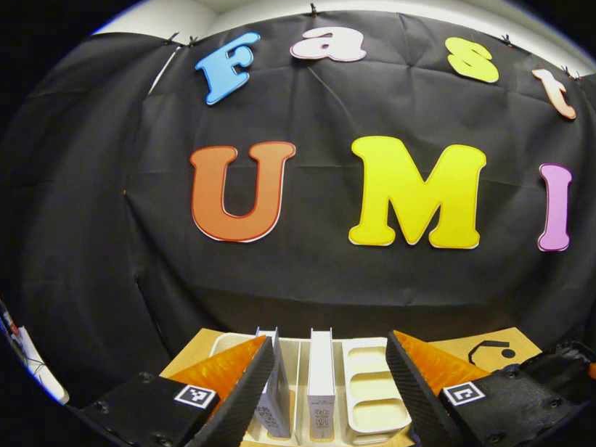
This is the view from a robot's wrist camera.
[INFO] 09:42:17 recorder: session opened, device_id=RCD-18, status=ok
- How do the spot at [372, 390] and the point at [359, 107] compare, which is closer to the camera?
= spot at [372, 390]
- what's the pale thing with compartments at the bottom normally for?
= holding and sorting small items
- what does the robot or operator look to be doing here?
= The gripper seems to be handling slim white boxes at a pale compartmented tray.
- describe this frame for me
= A fisheye view shows a two-fingered gripper with orange parts and square markers over a pale tray holding slim white boxes, in front of a black backdrop with colorful cutout letters.
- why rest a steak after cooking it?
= so it keeps more of its juices
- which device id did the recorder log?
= The recorder logged device id RCD-18.
